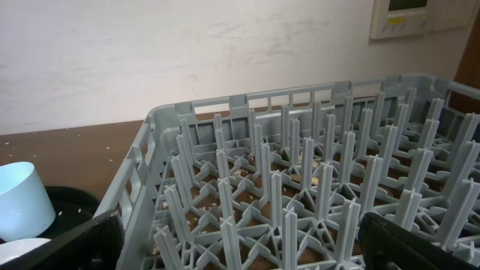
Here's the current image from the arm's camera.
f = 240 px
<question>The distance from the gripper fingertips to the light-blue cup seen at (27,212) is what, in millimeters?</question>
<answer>~342 millimeters</answer>
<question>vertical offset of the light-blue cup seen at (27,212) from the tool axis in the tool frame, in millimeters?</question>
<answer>down by 144 millimeters</answer>
